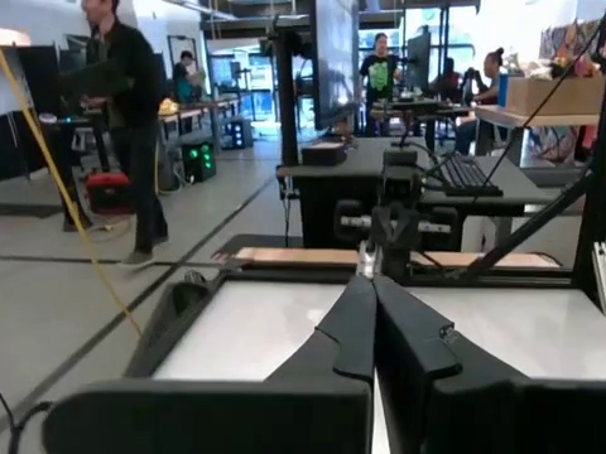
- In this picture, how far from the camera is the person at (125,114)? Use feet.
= 9.5
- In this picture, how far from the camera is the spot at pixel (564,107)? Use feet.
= 6.6
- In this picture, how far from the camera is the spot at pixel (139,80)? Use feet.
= 9.4
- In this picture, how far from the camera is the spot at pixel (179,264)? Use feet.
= 10.2
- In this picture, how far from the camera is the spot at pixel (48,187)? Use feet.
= 17.9
